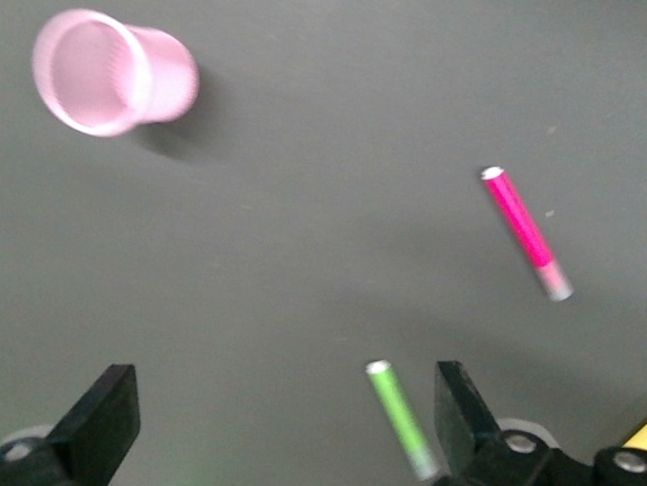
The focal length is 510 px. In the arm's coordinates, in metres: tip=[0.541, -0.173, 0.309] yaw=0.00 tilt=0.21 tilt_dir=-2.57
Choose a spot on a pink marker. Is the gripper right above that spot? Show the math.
Pink marker: pixel (495, 177)
Where the gripper would land: (368, 204)
Error right in the image ≈ 0.107 m
Error up in the image ≈ 0.027 m
Image right, in the arm's axes = (cos(yaw), sin(yaw)) = (cos(0.00), sin(0.00)) = (1.000, 0.000)
Image up, in the arm's axes = (-sin(yaw), cos(yaw)) = (0.000, 1.000)
Move = error right × image right + error up × image up = 0.107 × (1.000, 0.000) + 0.027 × (0.000, 1.000) = (0.107, 0.027) m
Target = tip + move = (0.541, -0.173) + (0.107, 0.027) = (0.648, -0.146) m
Distance to move = √(0.107² + 0.027²) = 0.110 m
Lined up (within 0.02 m)? 0.110 ≥ 0.02, so no
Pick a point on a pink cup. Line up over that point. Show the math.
Pink cup: pixel (110, 76)
Where the gripper would land: (368, 204)
Error right in the image ≈ -0.231 m
Error up in the image ≈ 0.119 m
Image right, in the arm's axes = (cos(yaw), sin(yaw)) = (cos(0.00), sin(0.00)) = (1.000, 0.000)
Image up, in the arm's axes = (-sin(yaw), cos(yaw)) = (0.000, 1.000)
Move = error right × image right + error up × image up = -0.231 × (1.000, 0.000) + 0.119 × (0.000, 1.000) = (-0.231, 0.119) m
Target = tip + move = (0.541, -0.173) + (-0.231, 0.119) = (0.310, -0.054) m
Distance to move = √((-0.231)² + 0.119²) = 0.260 m
Lined up to begin with (within 0.02 m)? 0.260 ≥ 0.02, so no
